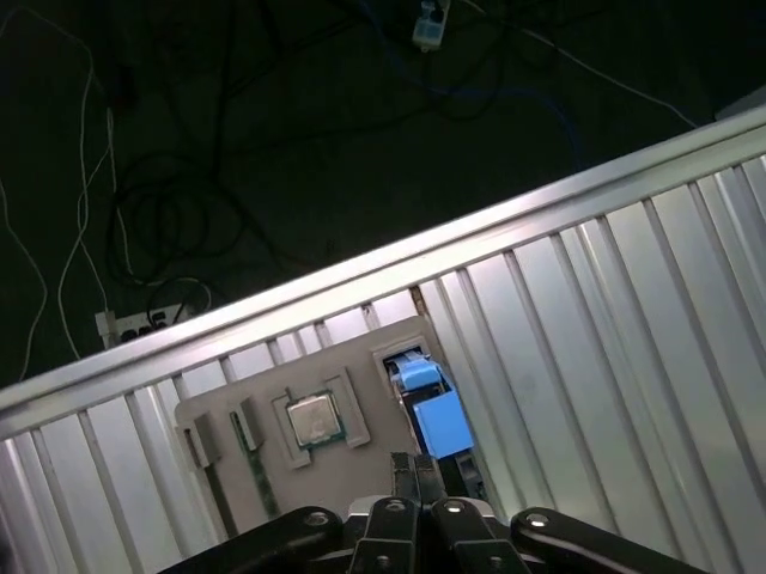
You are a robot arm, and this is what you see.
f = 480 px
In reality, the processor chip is 3.3 centimetres wide.
